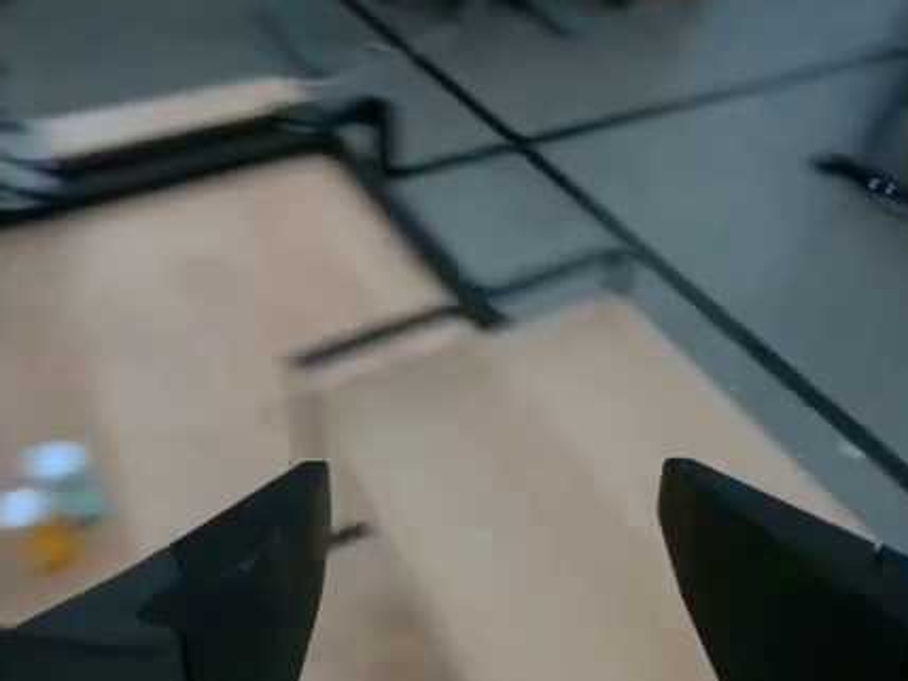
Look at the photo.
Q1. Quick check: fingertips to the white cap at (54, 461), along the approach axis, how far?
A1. The gripper's remaining advance to be level with the white cap at (54, 461) is 266 millimetres.

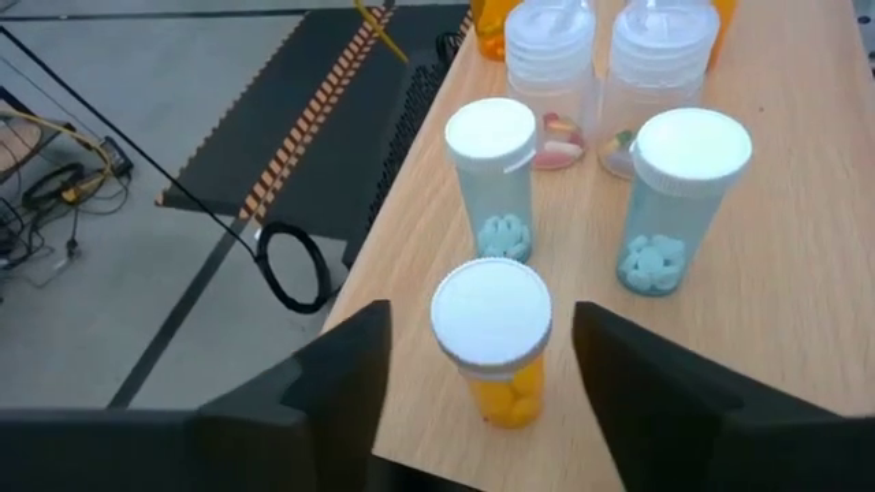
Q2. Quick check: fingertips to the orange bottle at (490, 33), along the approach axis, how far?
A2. The gripper's remaining advance to be level with the orange bottle at (490, 33) is 170 millimetres.

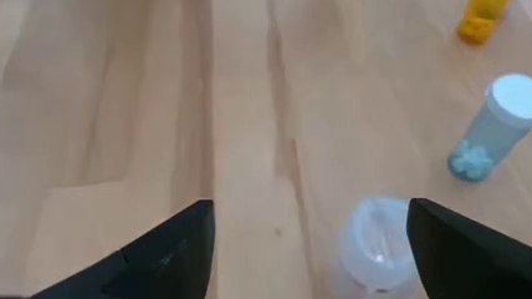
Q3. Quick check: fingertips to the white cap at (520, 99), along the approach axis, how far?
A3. The gripper's remaining advance to be level with the white cap at (520, 99) is 76 millimetres.

